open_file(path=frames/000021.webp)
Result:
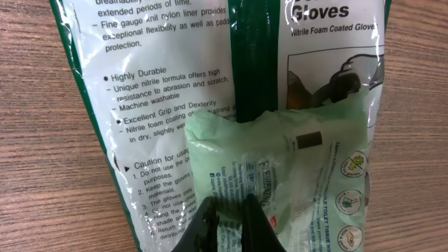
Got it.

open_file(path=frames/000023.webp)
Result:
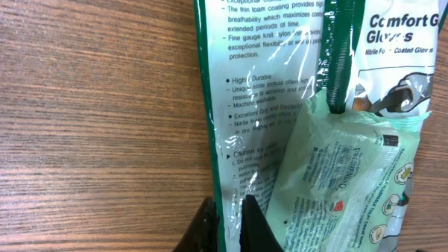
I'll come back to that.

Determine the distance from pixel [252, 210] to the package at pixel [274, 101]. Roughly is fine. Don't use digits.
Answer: Fifty-four millimetres.
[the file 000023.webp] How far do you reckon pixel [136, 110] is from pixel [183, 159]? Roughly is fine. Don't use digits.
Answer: Thirty-two millimetres.
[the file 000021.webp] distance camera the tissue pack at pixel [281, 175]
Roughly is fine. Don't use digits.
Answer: Ninety-two millimetres.
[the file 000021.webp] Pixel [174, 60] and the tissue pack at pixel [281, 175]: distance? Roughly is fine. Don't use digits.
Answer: Fifty-nine millimetres.
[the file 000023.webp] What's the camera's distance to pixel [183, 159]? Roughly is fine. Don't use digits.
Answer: One hundred nineteen millimetres.
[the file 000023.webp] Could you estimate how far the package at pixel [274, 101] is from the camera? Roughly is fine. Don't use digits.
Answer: One hundred thirteen millimetres.
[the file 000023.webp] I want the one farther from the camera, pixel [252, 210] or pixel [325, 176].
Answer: Pixel [325, 176].
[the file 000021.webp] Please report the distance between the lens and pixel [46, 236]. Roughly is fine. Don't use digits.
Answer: One hundred four millimetres.
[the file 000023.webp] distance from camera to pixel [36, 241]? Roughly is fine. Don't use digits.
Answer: One hundred thirteen millimetres.
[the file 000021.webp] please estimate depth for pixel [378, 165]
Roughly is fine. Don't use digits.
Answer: One hundred fifty-two millimetres.
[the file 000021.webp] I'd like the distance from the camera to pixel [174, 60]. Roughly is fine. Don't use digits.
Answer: Eighty-eight millimetres.
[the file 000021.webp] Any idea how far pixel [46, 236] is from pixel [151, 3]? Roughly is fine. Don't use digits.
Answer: One hundred five millimetres.
